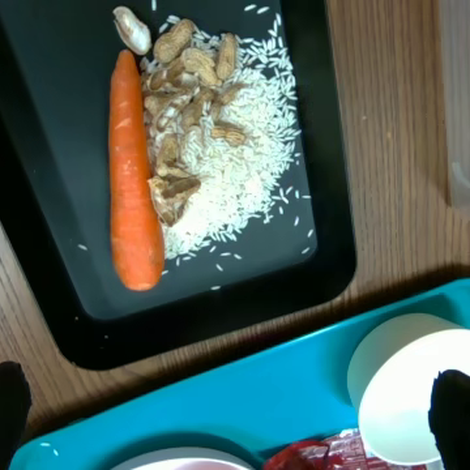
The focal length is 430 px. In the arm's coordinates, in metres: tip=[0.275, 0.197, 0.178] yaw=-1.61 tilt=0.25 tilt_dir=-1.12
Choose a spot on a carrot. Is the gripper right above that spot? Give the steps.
Carrot: at (135, 223)
Going straight down, the gripper lands at: (169, 202)
Offset right in the image ≈ -0.020 m
Offset up in the image ≈ -0.012 m
Image right, in the arm's axes = (cos(yaw), sin(yaw)) = (cos(-1.61), sin(-1.61)) = (-0.039, -0.999)
Image up, in the arm's axes = (-sin(yaw), cos(yaw)) = (0.999, -0.039)
Move = offset right * image right + offset up * image up = -0.020 * (-0.039, -0.999) + (-0.012) * (0.999, -0.039) = (-0.011, 0.020) m
Target = tip + move = (0.275, 0.197) + (-0.011, 0.020) = (0.264, 0.217) m
Length of the move = sqrt((-0.011)^2 + 0.020^2) = 0.023 m
Lined up (within 0.02 m)? 0.023 >= 0.02, so no
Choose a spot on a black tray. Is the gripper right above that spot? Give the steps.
Black tray: at (18, 52)
Going straight down, the gripper lands at: (169, 202)
Offset right in the image ≈ -0.075 m
Offset up in the image ≈ 0.079 m
Image right, in the arm's axes = (cos(yaw), sin(yaw)) = (cos(-1.61), sin(-1.61)) = (-0.039, -0.999)
Image up, in the arm's axes = (-sin(yaw), cos(yaw)) = (0.999, -0.039)
Move = offset right * image right + offset up * image up = -0.075 * (-0.039, -0.999) + 0.079 * (0.999, -0.039) = (0.082, 0.072) m
Target = tip + move = (0.275, 0.197) + (0.082, 0.072) = (0.357, 0.269) m
Length of the move = sqrt(0.082^2 + 0.072^2) = 0.109 m
Lined up (within 0.02 m)? 0.109 >= 0.02, so no
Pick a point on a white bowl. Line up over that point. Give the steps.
White bowl: at (419, 346)
Going straight down, the gripper lands at: (169, 202)
Offset right in the image ≈ 0.167 m
Offset up in the image ≈ -0.106 m
Image right, in the arm's axes = (cos(yaw), sin(yaw)) = (cos(-1.61), sin(-1.61)) = (-0.039, -0.999)
Image up, in the arm's axes = (-sin(yaw), cos(yaw)) = (0.999, -0.039)
Move = offset right * image right + offset up * image up = 0.167 * (-0.039, -0.999) + (-0.106) * (0.999, -0.039) = (-0.112, -0.163) m
Target = tip + move = (0.275, 0.197) + (-0.112, -0.163) = (0.163, 0.034) m
Length of the move = sqrt((-0.112)^2 + (-0.163)^2) = 0.198 m
Lined up before moving (within 0.02 m)? 0.198 >= 0.02, so no
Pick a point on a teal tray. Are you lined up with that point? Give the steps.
Teal tray: at (265, 402)
Going straight down, the gripper lands at: (169, 202)
Offset right in the image ≈ 0.073 m
Offset up in the image ≈ -0.176 m
Image right, in the arm's axes = (cos(yaw), sin(yaw)) = (cos(-1.61), sin(-1.61)) = (-0.039, -0.999)
Image up, in the arm's axes = (-sin(yaw), cos(yaw)) = (0.999, -0.039)
Move = offset right * image right + offset up * image up = 0.073 * (-0.039, -0.999) + (-0.176) * (0.999, -0.039) = (-0.179, -0.066) m
Target = tip + move = (0.275, 0.197) + (-0.179, -0.066) = (0.096, 0.131) m
Length of the move = sqrt((-0.179)^2 + (-0.066)^2) = 0.191 m
Lined up (within 0.02 m)? 0.191 >= 0.02, so no
